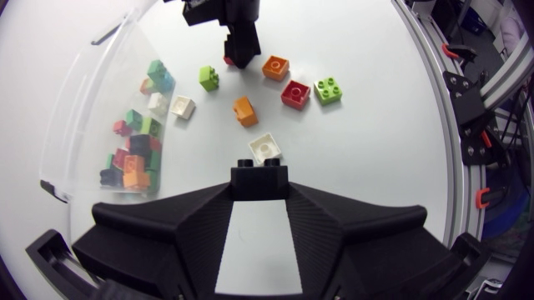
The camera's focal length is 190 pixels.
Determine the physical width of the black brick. 19 millimetres
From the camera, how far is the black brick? 103 millimetres
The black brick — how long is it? 32 millimetres
